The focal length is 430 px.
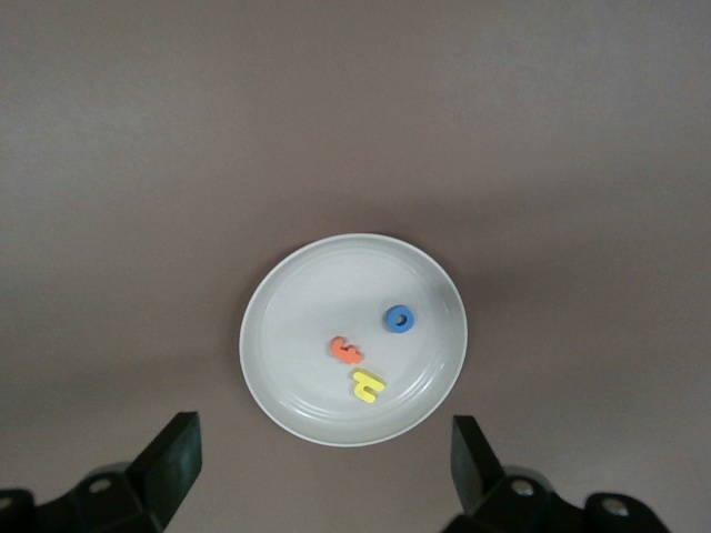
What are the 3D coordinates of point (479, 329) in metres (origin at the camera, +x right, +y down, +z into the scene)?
(0.115, 0.058, 0.409)

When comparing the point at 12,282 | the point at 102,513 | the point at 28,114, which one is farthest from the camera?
the point at 12,282

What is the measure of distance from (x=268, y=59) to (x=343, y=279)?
0.185 m

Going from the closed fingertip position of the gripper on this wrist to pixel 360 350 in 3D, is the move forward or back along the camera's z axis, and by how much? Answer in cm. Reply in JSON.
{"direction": "forward", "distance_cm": 23.1}

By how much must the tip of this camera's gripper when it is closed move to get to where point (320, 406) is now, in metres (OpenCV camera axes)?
(-0.024, 0.070, 0.237)

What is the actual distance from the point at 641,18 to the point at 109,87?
0.431m

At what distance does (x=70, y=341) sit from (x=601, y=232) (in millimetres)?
483

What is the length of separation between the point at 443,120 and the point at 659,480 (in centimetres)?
47.1

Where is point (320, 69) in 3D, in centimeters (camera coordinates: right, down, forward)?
(-3.0, -15.6, 33.5)

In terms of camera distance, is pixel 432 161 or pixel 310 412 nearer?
pixel 432 161

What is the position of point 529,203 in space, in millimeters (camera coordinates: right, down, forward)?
(153, -58, 384)

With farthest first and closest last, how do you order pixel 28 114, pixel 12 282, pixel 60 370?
pixel 60 370 → pixel 12 282 → pixel 28 114

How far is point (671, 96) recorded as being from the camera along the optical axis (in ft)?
1.235

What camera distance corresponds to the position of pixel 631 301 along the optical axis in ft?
1.385

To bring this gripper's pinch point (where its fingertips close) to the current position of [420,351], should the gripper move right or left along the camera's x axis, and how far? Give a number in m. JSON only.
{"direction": "right", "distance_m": 0.069}

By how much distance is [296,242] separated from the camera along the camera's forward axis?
366 mm

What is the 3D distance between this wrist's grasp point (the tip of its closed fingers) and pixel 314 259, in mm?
212

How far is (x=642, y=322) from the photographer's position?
430mm

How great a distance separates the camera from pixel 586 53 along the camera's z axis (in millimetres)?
358

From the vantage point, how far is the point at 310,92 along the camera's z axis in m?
0.338

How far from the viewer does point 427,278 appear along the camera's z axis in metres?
0.378

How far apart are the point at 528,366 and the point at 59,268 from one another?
16.95 inches

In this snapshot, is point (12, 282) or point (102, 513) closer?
point (102, 513)

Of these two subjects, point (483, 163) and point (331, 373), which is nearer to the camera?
point (483, 163)

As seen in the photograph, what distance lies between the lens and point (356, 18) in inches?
12.95

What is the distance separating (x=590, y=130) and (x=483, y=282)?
162 mm

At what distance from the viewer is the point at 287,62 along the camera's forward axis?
33.0 cm
